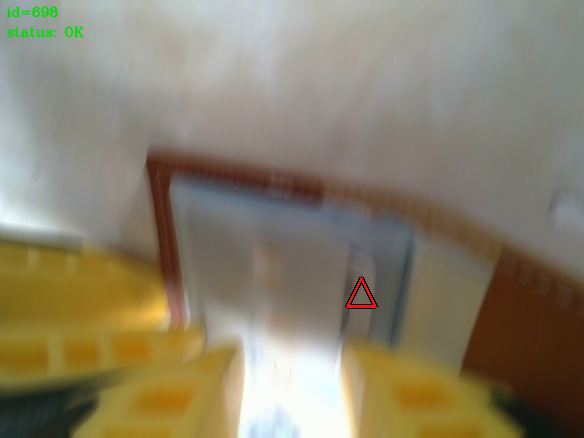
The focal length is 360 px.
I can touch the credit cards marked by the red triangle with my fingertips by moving 1.6 cm to the right, 2.1 cm up and 0.1 cm forward.
